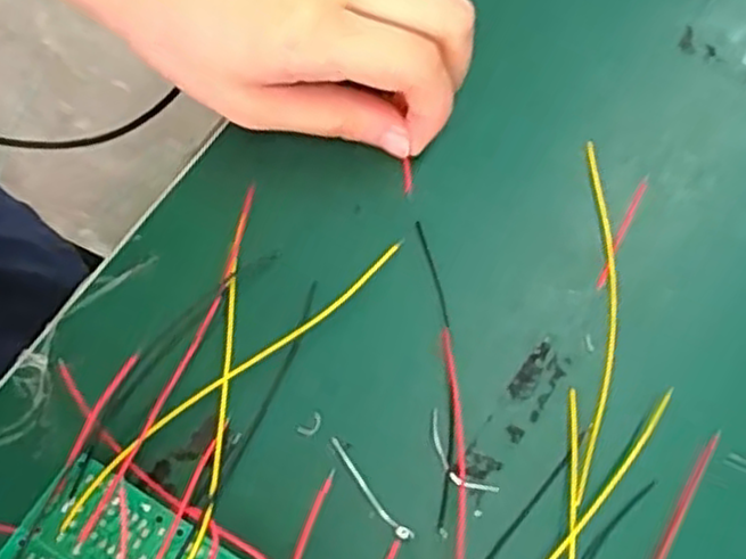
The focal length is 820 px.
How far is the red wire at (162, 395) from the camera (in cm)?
24.9
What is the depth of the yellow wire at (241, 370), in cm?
24.7
